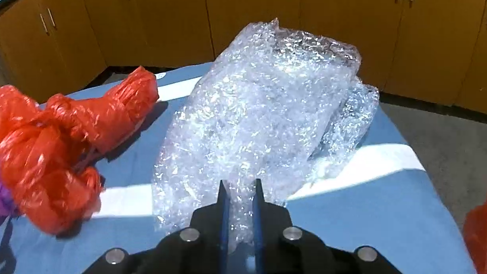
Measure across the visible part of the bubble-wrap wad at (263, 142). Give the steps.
Actual span: about 10.9 cm
Edges: (194, 87), (312, 180)
Apparent span = sqrt((312 - 194)^2 + (180 - 87)^2) = 150 px
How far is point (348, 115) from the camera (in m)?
0.17
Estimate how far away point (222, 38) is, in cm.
99.8
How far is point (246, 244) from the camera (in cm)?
13.7
